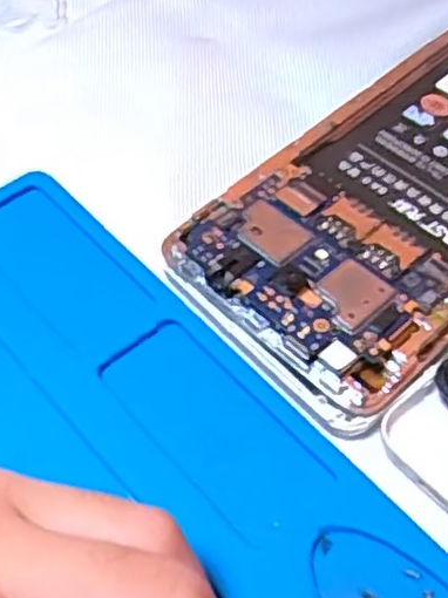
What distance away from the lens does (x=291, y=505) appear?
0.587 feet

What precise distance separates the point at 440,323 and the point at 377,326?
0.016 m

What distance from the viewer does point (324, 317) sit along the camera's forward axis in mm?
194

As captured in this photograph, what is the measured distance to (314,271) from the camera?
20.2 centimetres

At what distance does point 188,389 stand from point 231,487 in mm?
26

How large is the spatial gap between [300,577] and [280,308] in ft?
0.200

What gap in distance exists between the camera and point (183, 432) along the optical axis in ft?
0.625

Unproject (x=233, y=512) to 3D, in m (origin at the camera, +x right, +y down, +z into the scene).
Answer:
(0.002, 0.047, 0.180)

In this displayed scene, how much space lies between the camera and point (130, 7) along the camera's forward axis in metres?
0.289

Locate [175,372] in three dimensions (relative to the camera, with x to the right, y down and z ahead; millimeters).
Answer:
(-12, 18, 199)

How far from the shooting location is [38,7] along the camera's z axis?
293 mm

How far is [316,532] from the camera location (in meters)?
0.175

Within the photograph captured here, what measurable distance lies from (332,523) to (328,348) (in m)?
0.039

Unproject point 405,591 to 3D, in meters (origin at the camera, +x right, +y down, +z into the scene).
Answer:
(0.037, 0.060, 0.168)

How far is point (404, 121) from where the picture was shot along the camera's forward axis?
0.239 m

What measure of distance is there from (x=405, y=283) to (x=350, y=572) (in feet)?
0.228

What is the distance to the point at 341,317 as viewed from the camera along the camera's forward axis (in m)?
0.192

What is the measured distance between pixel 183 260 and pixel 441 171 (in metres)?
0.078
